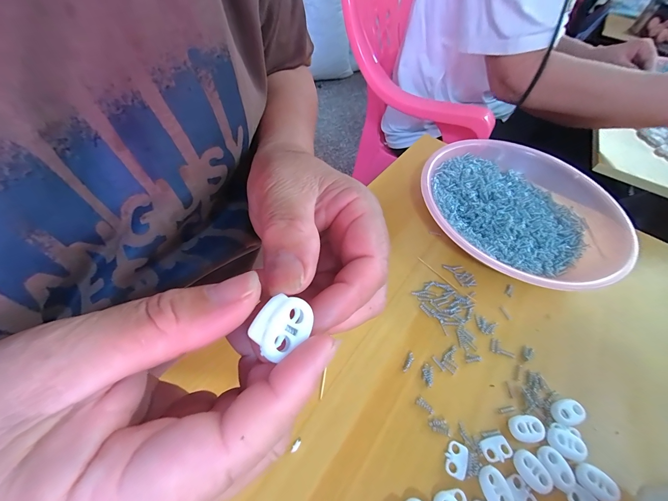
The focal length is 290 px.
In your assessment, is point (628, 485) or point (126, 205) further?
point (628, 485)

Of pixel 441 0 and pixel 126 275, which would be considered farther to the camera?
pixel 441 0

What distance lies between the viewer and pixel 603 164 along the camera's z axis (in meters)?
0.389

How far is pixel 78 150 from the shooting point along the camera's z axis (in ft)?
0.429

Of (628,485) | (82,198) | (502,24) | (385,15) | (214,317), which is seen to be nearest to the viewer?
(214,317)

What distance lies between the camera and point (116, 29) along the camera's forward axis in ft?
0.411

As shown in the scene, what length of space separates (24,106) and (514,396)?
30.6 centimetres

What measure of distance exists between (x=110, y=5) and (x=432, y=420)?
276 millimetres

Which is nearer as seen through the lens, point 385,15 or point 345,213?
point 345,213

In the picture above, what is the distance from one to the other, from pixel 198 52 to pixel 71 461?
0.542ft

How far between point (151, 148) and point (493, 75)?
0.545 m

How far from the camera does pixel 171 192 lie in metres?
0.146

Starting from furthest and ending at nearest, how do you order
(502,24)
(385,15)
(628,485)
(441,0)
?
(385,15)
(441,0)
(502,24)
(628,485)

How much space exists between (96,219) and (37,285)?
0.036 m

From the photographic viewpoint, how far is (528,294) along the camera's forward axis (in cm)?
24.7

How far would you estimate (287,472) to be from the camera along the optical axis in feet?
0.535

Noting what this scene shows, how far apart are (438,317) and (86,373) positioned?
0.705ft

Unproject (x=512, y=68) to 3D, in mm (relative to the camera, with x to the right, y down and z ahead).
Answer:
(276, -280, 439)

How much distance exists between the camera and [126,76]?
0.131 meters

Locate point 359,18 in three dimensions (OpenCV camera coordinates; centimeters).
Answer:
(5.2, -47.1, 57.9)

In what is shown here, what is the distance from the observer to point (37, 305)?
128 millimetres

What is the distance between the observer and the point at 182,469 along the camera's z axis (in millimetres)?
68

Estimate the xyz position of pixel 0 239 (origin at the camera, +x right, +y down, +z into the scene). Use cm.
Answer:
(-13.1, -0.4, 11.2)
